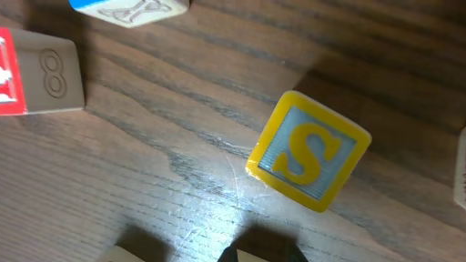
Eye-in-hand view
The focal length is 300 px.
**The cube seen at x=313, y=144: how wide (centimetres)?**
Around 3.0 centimetres.

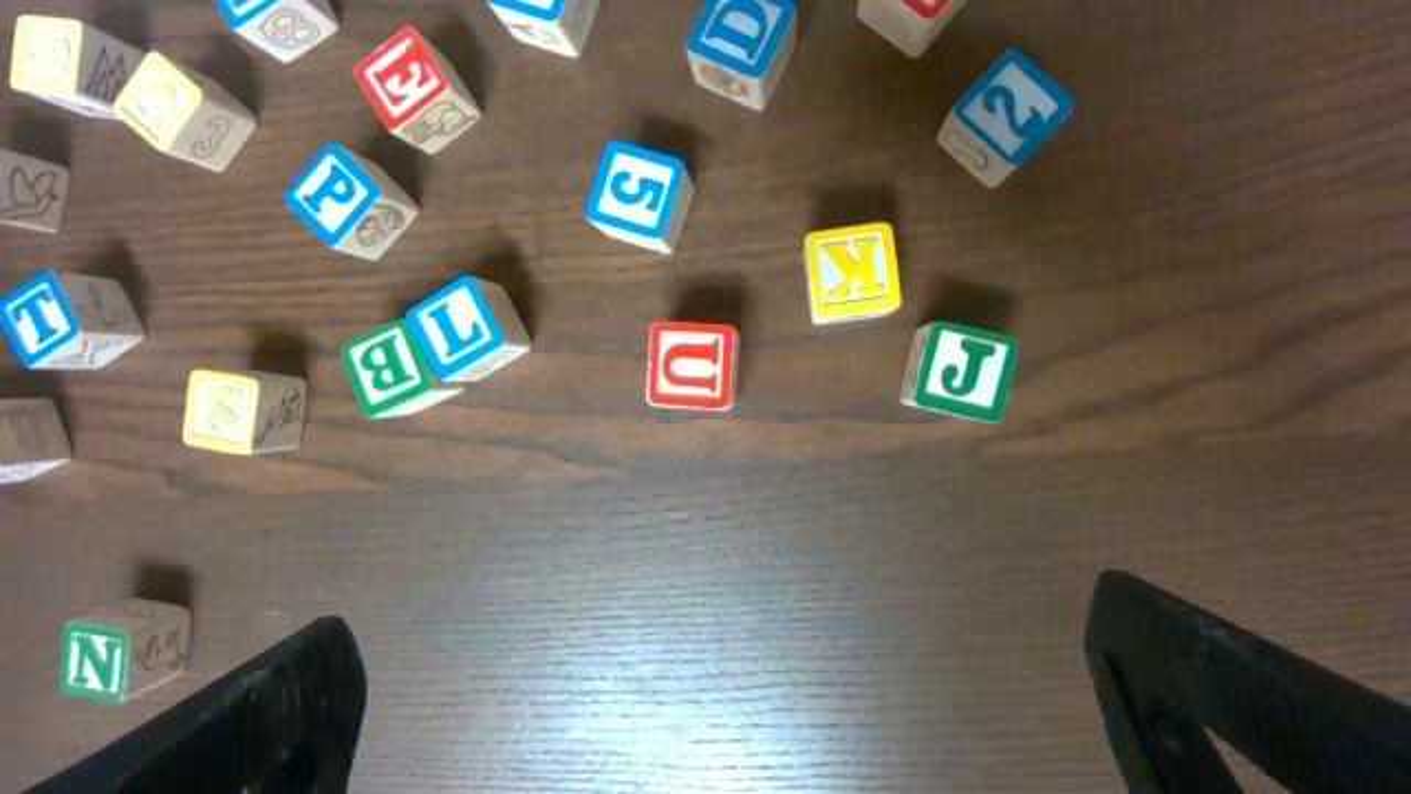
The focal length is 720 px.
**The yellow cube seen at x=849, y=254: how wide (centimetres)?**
Around 3.1 centimetres.

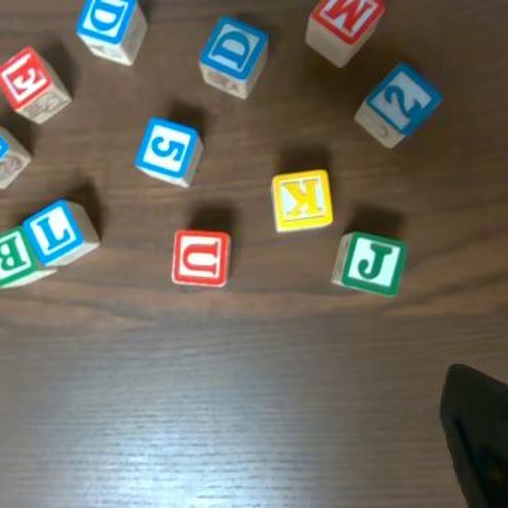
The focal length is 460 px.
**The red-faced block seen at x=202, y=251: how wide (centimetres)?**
Around 3.2 centimetres.

